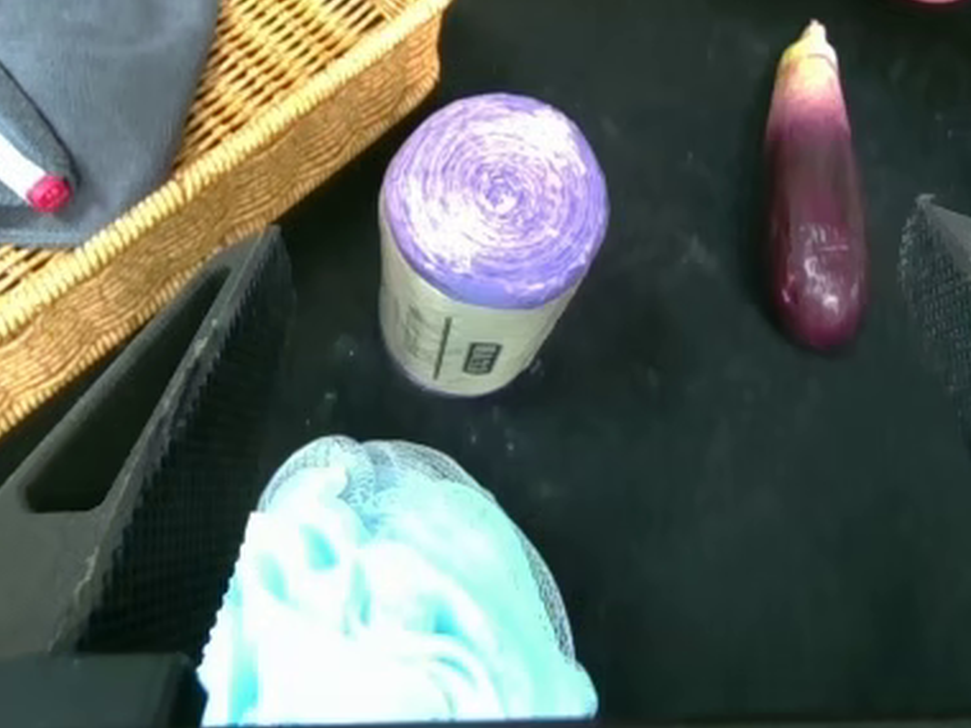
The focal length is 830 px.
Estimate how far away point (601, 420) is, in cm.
32.3
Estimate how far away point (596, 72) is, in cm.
38.3
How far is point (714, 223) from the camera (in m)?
0.366
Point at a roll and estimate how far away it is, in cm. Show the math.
Location: (496, 185)
Edge pixels: (382, 245), (599, 245)
Size in the image = 599 − 382 = 217 px
Physical size ≈ 6.0 cm
Distance from the camera = focal length × physical size / size in the image = 830 × 6.0 / 217 = 22.9 cm
